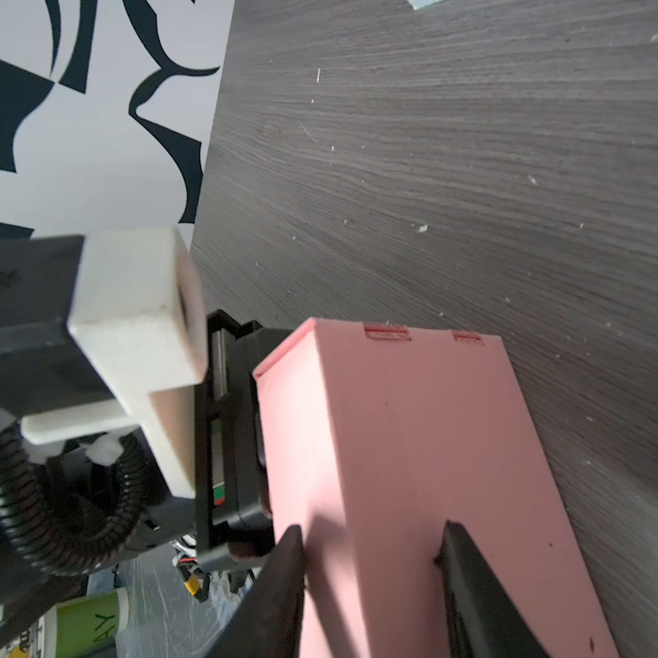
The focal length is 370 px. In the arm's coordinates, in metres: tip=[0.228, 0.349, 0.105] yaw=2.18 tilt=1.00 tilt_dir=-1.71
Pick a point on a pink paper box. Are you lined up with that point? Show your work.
Pink paper box: pixel (401, 440)
Going straight down, the gripper lands at: (532, 483)
Error right in the image ~ 0.002 m
Error up in the image ~ 0.023 m
Image right, in the arm's axes = (cos(yaw), sin(yaw)) = (cos(2.18), sin(2.18)) = (-0.572, 0.820)
Image up, in the arm's axes = (-sin(yaw), cos(yaw)) = (-0.820, -0.572)
Move = error right * image right + error up * image up = 0.002 * (-0.572, 0.820) + 0.023 * (-0.820, -0.572) = (-0.020, -0.012) m
Goal = tip + move = (0.228, 0.349) + (-0.020, -0.012) = (0.208, 0.337) m
Distance to move = sqrt((-0.020)**2 + (-0.012)**2) = 0.023 m
Lined up (within 0.02 m)? 0.023 >= 0.02, so no
